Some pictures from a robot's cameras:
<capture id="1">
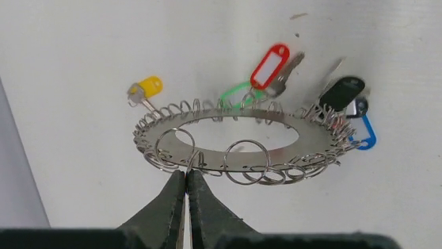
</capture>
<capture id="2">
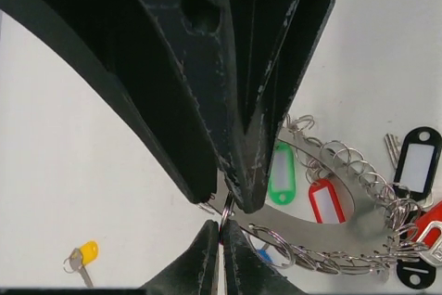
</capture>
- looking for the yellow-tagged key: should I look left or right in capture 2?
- Left.
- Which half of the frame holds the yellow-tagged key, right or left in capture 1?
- Left.
